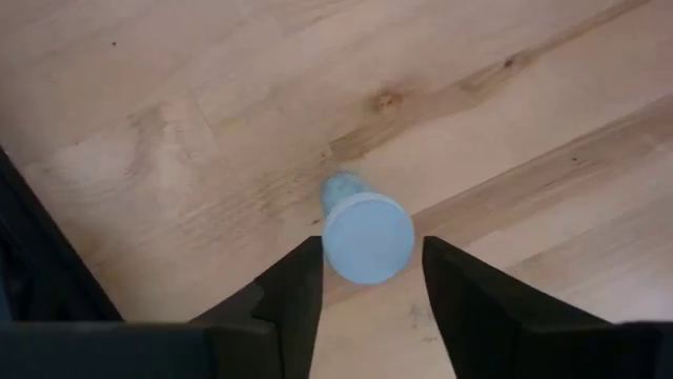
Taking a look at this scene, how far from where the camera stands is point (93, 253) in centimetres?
15.1

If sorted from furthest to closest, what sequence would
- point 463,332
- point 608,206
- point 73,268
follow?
point 608,206 → point 73,268 → point 463,332

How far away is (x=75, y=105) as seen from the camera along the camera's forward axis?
138mm

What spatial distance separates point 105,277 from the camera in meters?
0.154

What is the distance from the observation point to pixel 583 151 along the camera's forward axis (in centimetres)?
15.4

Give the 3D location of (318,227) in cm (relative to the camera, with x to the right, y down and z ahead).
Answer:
(-0.9, 1.6, 15.3)

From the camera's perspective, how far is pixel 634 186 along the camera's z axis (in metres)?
0.160

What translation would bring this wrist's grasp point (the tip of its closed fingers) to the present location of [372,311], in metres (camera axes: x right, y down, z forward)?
(0.006, 0.036, 0.049)

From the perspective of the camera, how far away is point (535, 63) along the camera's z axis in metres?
0.145

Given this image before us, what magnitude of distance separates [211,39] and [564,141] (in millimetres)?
158

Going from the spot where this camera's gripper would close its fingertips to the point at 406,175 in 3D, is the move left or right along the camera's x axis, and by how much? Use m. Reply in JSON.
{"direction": "right", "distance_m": 0.020}

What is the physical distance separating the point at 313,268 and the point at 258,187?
0.072 metres

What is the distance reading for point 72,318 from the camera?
125mm

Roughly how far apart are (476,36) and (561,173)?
73mm

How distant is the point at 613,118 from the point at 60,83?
0.237 metres

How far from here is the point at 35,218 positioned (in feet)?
0.425

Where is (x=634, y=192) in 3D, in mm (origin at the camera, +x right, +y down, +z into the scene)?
(141, 0, 161)

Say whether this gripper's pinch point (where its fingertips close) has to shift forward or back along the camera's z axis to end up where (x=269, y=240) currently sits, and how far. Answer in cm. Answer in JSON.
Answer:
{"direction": "forward", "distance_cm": 4.4}

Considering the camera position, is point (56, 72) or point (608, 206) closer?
point (56, 72)

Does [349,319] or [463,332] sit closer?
[463,332]

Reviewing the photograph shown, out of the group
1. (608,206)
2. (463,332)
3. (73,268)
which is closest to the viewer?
(463,332)

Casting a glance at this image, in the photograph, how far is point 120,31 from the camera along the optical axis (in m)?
0.133

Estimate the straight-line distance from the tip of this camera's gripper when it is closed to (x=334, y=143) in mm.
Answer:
57

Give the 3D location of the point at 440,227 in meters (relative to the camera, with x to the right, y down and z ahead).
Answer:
(0.047, 0.016, 0.158)

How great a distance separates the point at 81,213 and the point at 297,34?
0.396 feet

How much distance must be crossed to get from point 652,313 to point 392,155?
0.159m
